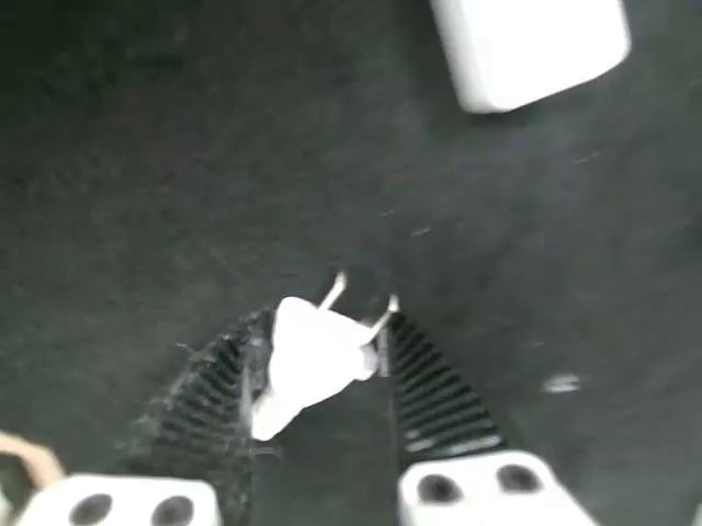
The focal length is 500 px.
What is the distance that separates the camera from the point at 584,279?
148 millimetres

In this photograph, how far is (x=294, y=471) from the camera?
0.148m

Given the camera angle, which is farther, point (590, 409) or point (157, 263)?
point (590, 409)

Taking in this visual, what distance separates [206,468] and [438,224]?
0.082 m

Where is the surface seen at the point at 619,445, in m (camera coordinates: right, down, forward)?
(0.095, 0.066, 0.172)

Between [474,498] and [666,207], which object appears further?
[666,207]

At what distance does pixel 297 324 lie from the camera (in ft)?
0.388

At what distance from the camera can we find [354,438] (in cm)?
14.9

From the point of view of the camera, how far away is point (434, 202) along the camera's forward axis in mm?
131

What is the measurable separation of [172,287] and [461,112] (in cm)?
8.4

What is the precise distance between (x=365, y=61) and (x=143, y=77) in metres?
0.050

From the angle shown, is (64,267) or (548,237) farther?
(548,237)

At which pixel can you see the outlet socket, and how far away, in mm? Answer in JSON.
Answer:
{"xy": [534, 45], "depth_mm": 112}

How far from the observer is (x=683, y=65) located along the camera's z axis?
13.3 cm

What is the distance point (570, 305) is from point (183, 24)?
12.8 centimetres

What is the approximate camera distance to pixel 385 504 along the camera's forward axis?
0.159 meters

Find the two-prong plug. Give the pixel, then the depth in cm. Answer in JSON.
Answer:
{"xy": [313, 363], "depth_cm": 11.6}

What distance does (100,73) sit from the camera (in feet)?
0.349

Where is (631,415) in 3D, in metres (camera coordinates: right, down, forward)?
(0.097, 0.054, 0.169)
